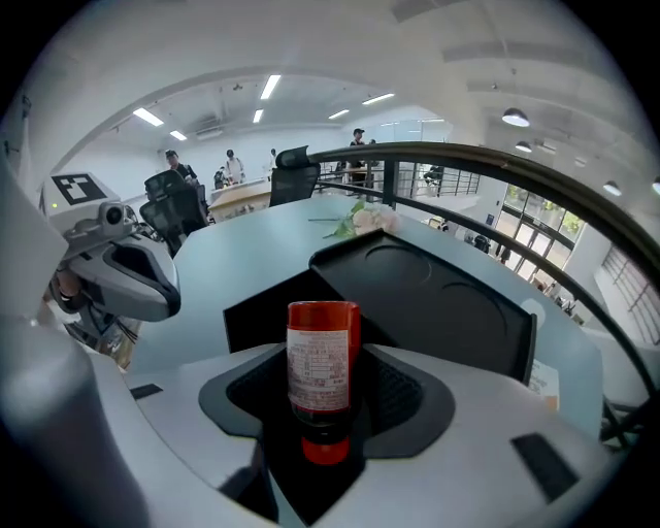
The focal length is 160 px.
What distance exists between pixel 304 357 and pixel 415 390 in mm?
52

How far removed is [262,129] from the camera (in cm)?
366.6

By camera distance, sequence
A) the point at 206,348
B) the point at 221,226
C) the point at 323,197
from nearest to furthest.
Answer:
the point at 206,348 → the point at 221,226 → the point at 323,197

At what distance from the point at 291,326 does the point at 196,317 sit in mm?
254

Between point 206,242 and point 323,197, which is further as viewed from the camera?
point 323,197

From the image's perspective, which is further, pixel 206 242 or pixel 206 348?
pixel 206 242

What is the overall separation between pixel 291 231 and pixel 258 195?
3.454 feet

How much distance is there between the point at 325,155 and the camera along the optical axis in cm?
89.9

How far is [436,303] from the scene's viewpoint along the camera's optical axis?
0.430 feet

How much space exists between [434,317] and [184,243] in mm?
792

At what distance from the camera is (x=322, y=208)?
623 millimetres

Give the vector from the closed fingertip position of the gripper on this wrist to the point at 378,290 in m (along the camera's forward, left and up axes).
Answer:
(0.048, -0.059, 0.030)

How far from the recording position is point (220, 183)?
3.356 metres

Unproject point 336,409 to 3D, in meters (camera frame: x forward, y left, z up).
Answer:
(0.065, -0.005, -0.074)

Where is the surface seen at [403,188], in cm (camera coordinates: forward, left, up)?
(289.4, -160.2, 169.2)

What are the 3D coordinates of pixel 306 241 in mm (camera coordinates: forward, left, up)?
(399, 55, 68)

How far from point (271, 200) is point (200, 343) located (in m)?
1.272

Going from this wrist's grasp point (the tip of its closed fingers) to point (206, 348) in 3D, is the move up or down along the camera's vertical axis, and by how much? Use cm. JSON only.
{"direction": "down", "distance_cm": 6.0}

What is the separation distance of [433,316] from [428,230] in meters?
0.377

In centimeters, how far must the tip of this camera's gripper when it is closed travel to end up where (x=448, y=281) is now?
15.4

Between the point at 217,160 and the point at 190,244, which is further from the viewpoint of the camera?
the point at 217,160

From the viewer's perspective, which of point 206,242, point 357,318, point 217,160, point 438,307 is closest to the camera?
point 357,318

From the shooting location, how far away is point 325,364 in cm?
7.0

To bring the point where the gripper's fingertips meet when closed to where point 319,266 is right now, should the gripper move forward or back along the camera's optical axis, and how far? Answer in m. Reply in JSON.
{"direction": "forward", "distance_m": 0.085}

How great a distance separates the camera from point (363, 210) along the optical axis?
32.6cm

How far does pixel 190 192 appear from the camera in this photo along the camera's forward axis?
95.2 centimetres

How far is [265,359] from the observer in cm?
7.0
